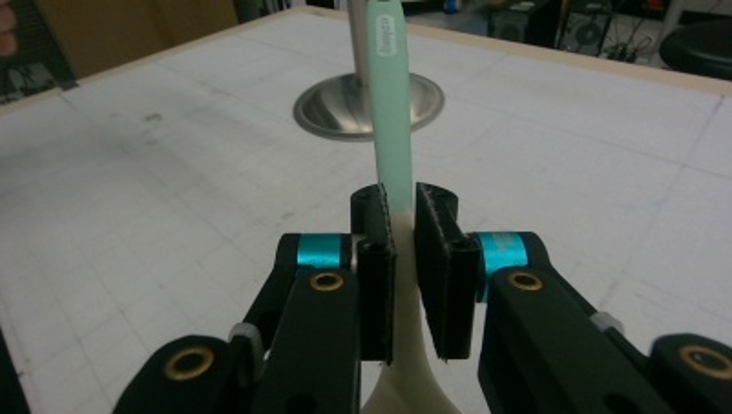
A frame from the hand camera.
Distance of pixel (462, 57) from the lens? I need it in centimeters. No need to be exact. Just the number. 46
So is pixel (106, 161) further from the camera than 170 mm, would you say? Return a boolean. true
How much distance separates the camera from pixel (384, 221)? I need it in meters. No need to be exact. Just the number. 0.09
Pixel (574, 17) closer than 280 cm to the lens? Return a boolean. true
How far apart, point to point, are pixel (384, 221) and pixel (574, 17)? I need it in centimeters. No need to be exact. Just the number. 180
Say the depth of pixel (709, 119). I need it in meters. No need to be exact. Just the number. 0.32
